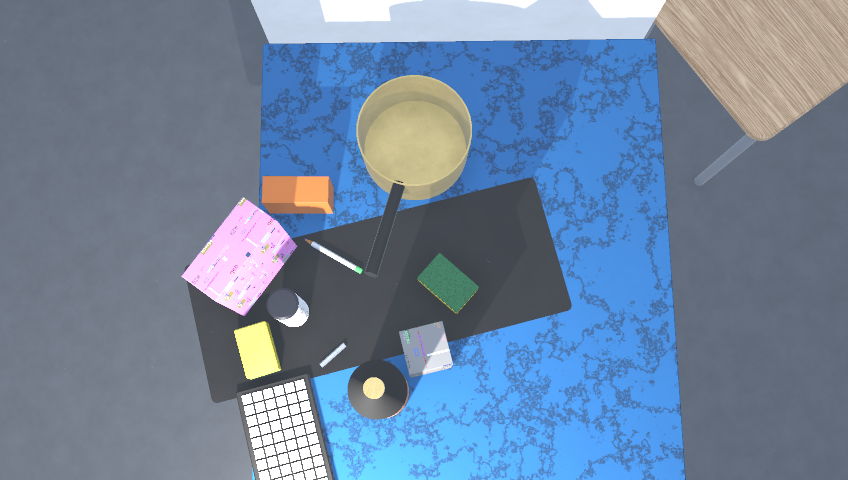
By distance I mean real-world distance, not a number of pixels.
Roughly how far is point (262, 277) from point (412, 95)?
16.98 inches

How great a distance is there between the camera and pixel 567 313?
1.540m

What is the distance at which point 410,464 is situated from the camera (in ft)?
4.890

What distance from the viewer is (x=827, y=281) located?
2.411 meters

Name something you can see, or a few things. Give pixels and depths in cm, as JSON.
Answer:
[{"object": "can", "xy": [287, 307], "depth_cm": 140.9}, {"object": "box", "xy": [241, 258], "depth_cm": 134.1}]

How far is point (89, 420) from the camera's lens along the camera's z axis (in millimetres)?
2346

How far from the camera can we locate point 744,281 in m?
2.412

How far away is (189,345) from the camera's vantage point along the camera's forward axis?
2.384 meters

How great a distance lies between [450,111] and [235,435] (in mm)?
1204

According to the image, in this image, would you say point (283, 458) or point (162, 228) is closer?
point (283, 458)

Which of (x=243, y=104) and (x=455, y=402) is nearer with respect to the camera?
(x=455, y=402)

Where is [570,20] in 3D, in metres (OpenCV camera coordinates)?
(0.286, -0.428, 1.683)

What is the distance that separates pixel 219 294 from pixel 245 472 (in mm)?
1137

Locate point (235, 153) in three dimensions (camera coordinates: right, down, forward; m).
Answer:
(-0.544, -0.250, 2.490)

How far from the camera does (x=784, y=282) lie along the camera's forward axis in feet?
7.909

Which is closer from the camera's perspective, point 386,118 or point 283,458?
point 283,458

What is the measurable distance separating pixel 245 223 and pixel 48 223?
1353 mm

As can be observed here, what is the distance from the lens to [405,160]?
159.2cm
